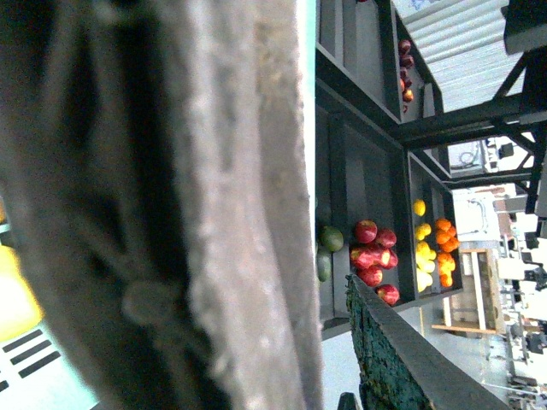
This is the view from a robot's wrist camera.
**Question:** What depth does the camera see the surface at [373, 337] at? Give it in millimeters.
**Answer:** ~79 millimeters.

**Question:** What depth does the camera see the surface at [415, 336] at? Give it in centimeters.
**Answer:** ~7 centimeters.

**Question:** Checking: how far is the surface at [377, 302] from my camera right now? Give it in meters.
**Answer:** ~0.09 meters.

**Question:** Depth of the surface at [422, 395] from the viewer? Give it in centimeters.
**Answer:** ~6 centimeters.

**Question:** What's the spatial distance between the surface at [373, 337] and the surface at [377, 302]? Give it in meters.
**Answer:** ~0.01 meters.

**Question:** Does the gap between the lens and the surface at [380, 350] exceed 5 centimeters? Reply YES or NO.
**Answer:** YES.

